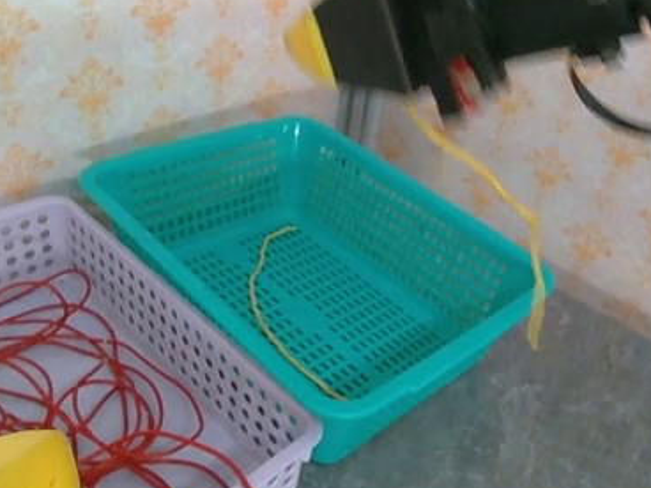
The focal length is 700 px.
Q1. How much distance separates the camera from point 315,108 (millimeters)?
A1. Estimated at 871 millimeters.

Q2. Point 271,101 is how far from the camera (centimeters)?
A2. It's about 80.7 centimeters away.

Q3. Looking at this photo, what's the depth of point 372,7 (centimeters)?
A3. The camera is 26.4 centimeters from point 372,7.

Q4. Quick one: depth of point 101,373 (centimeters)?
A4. Approximately 56.8 centimeters.

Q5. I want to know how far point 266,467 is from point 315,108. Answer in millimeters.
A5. Best guess: 542 millimeters.

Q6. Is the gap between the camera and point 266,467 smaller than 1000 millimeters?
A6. yes

